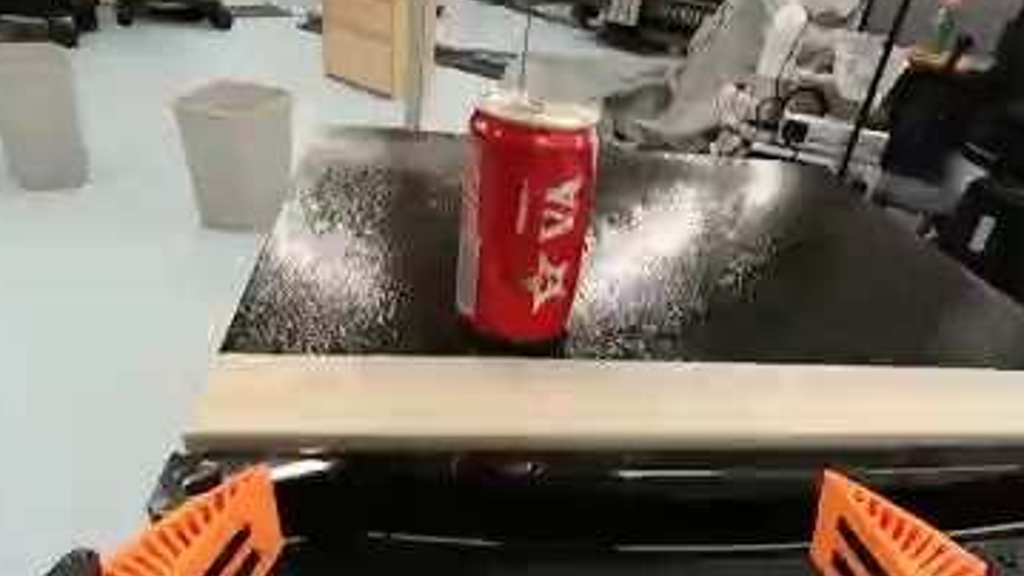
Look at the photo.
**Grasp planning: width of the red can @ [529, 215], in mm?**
57 mm

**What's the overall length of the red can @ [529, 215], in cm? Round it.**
11 cm

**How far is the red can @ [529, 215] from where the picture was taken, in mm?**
302 mm

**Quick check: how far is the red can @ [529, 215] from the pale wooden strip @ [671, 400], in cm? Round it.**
10 cm

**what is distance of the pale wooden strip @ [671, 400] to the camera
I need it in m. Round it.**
0.30 m

